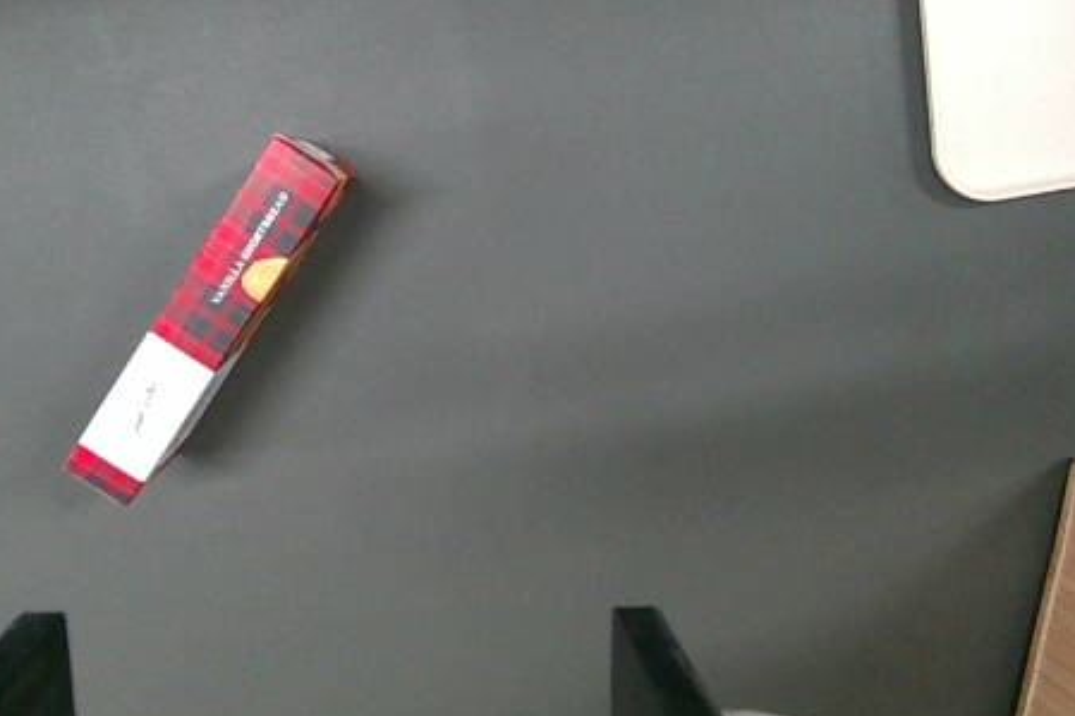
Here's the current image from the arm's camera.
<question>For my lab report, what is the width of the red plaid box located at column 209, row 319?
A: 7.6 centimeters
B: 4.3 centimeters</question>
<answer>B</answer>
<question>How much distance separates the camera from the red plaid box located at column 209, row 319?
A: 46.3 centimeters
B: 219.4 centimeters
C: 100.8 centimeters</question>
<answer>A</answer>
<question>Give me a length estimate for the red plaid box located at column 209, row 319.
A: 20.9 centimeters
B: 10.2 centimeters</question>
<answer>A</answer>
